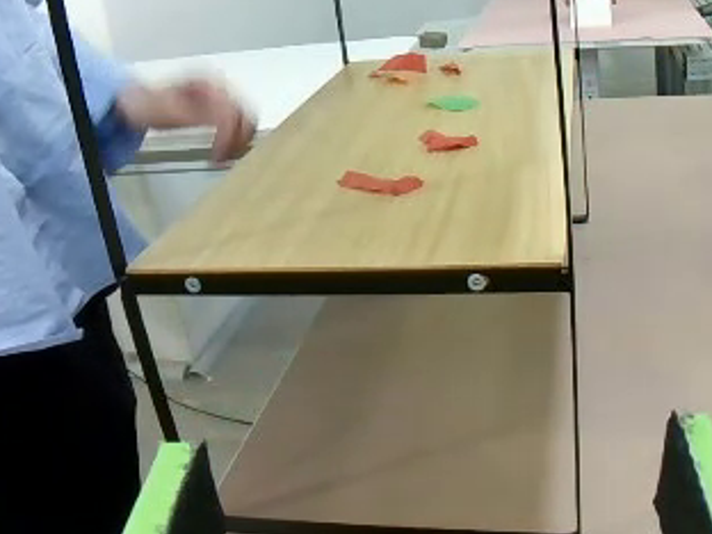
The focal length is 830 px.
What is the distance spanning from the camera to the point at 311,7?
10.166 ft

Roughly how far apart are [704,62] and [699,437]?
6.193ft

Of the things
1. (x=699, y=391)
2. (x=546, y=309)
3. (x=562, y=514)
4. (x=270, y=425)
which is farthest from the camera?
(x=546, y=309)

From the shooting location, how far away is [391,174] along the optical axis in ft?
1.431

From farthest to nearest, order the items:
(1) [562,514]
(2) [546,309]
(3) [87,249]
(3) [87,249] > (2) [546,309] > (1) [562,514]

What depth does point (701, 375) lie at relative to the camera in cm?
49.6

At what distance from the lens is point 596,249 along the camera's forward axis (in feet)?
2.201

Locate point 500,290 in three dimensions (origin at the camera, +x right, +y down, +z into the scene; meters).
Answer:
(0.058, 0.010, 0.331)

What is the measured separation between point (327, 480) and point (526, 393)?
0.456 ft

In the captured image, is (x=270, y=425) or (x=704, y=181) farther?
(x=704, y=181)

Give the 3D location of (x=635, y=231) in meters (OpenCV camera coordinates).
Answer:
(0.242, -0.028, 0.688)

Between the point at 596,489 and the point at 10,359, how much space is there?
0.481 m

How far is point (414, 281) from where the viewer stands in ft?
1.108

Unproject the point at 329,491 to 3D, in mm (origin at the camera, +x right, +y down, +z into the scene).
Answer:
(-15, 128, 458)

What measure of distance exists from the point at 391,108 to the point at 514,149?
0.441 ft

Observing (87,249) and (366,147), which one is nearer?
(366,147)

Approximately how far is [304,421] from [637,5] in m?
1.873

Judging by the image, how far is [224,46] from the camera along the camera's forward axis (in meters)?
2.435

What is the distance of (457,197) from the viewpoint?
0.393 m

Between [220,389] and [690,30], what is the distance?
1.429m

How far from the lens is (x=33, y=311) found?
2.048ft

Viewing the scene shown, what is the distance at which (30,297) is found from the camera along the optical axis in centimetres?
62.2

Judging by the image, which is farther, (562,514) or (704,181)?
(704,181)
